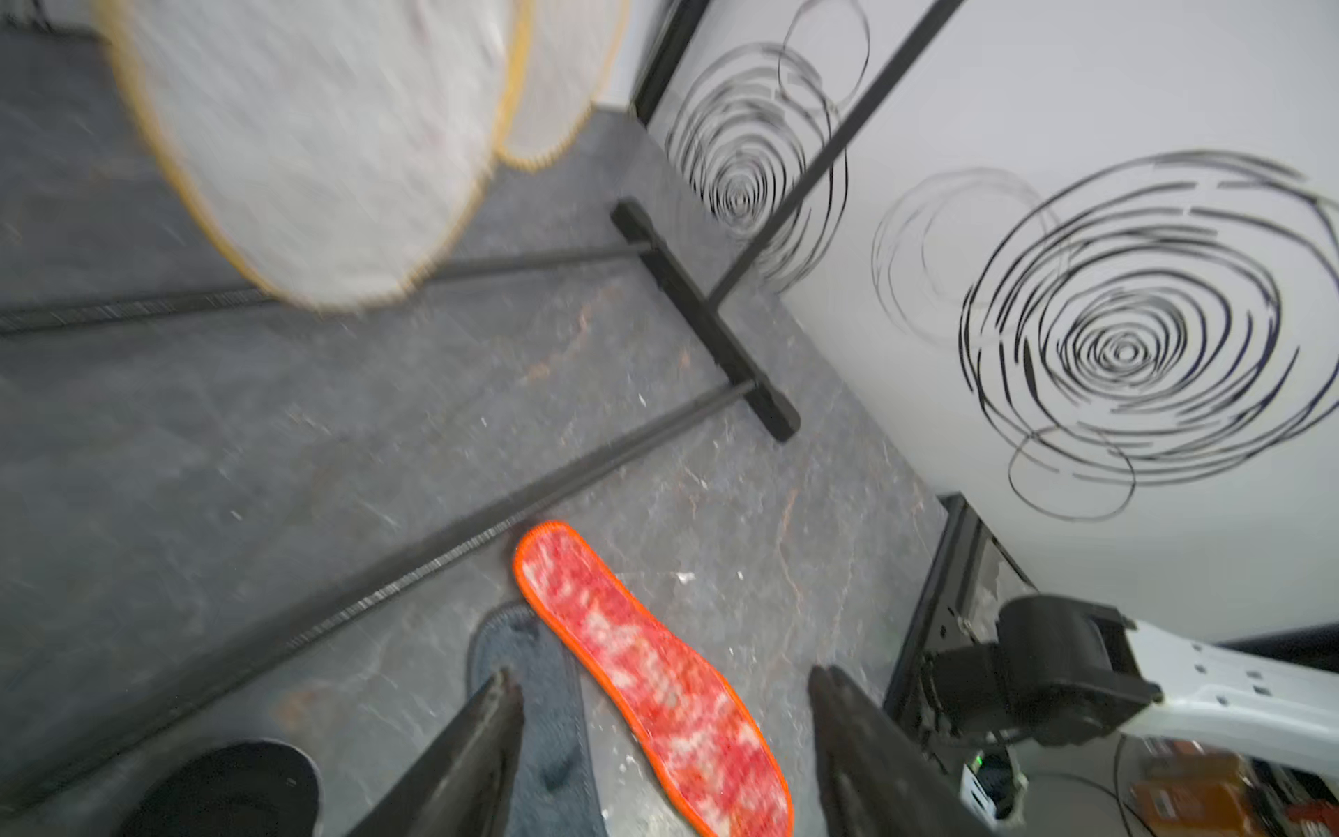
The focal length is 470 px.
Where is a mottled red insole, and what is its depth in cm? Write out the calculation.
Position in the image: (685, 713)
Edges: (621, 710), (698, 655)
Apparent size = sqrt((698 - 621)**2 + (710 - 655)**2) = 95 px
Actual size ~ 6.2 cm
Depth = focal length * actual size / apparent size = 470 * 6.2 / 95 = 30.7 cm
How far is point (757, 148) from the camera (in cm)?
68.5
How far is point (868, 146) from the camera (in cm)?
59.7
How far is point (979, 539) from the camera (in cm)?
61.7
